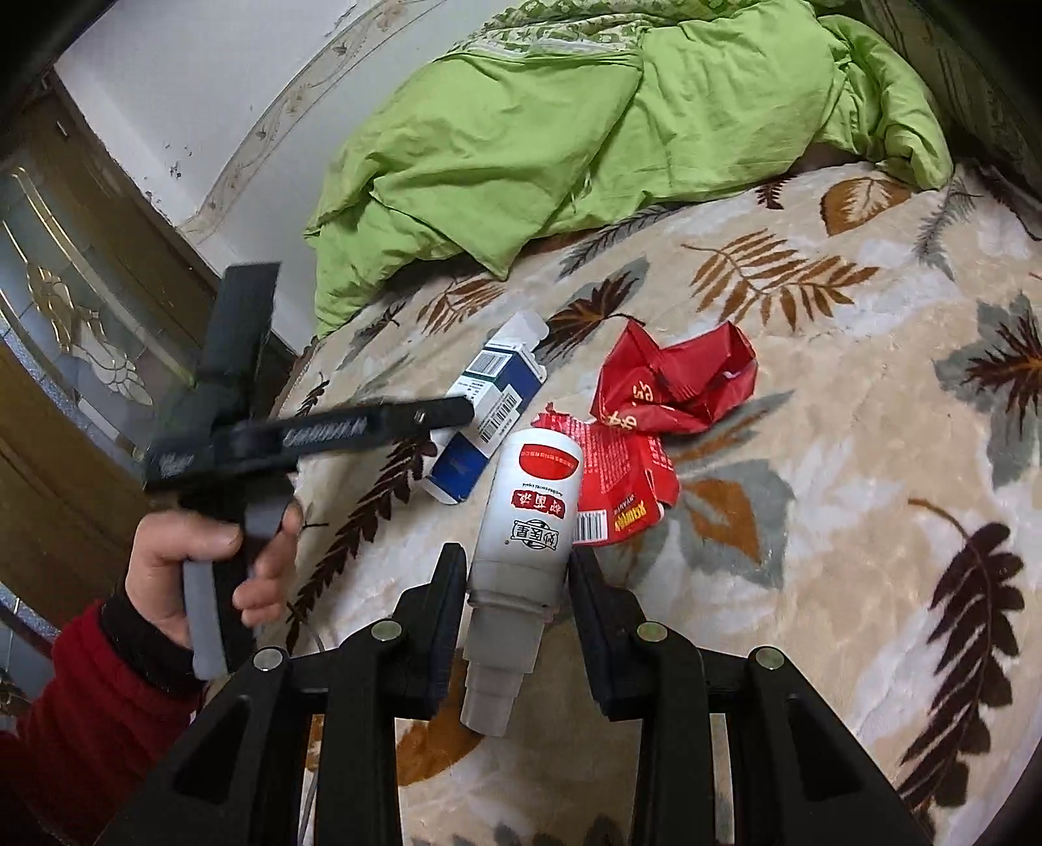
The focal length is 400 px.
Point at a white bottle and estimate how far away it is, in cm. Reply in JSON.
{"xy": [531, 513], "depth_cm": 11.7}
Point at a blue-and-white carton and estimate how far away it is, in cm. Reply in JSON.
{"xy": [485, 416], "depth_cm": 25.5}
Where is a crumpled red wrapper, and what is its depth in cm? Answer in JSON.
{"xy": [677, 377], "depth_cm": 18.1}
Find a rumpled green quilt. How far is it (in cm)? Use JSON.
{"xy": [619, 131], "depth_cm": 35.2}
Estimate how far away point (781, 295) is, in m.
0.21
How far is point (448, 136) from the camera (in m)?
0.37
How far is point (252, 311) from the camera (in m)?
0.14
